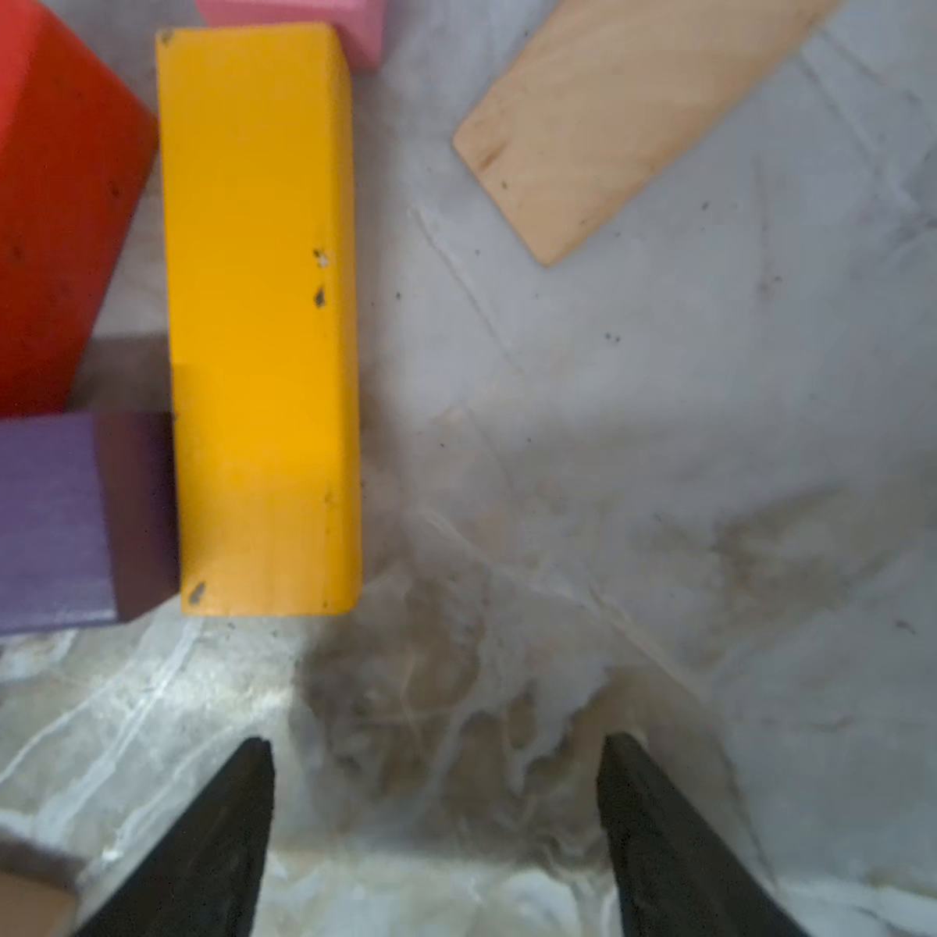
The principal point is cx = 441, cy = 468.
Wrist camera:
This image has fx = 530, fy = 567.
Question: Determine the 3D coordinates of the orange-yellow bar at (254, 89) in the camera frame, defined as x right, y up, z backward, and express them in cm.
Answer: (-2.9, 5.5, -8.3)

